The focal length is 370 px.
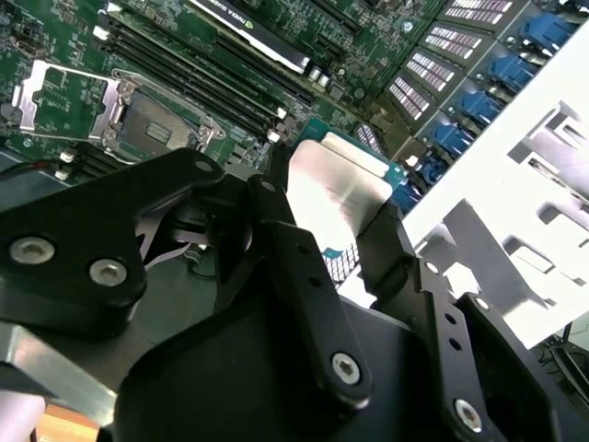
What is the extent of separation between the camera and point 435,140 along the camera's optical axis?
19.6 cm

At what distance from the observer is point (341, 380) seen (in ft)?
0.20

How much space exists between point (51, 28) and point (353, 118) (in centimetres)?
24.7

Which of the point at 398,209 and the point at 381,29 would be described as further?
the point at 381,29

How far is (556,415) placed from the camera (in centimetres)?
8.0

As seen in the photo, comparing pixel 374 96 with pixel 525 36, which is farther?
pixel 374 96

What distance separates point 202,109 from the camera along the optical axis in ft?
1.00

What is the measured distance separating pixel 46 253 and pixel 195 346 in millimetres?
31

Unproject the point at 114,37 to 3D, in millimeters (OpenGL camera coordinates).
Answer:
(-133, 136, -269)

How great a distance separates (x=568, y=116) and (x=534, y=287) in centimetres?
21.7

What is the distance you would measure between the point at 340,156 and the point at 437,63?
0.426 ft

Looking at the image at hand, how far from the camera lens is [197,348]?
0.06 m

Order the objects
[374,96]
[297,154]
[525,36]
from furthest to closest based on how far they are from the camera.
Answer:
[374,96], [525,36], [297,154]

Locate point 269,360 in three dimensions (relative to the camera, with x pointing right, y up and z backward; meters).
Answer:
(-0.004, -0.026, -0.067)

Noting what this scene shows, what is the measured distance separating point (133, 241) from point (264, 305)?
3.0cm

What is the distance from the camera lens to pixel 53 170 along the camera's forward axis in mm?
334

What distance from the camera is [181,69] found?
0.947 feet

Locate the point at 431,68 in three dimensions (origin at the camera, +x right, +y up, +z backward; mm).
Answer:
(88, 96, -230)

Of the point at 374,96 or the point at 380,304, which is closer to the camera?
the point at 380,304

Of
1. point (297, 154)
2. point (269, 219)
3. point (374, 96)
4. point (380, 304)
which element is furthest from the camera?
point (374, 96)

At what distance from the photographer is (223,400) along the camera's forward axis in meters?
0.06

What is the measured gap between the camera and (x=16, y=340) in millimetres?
60

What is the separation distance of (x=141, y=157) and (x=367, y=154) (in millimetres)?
248
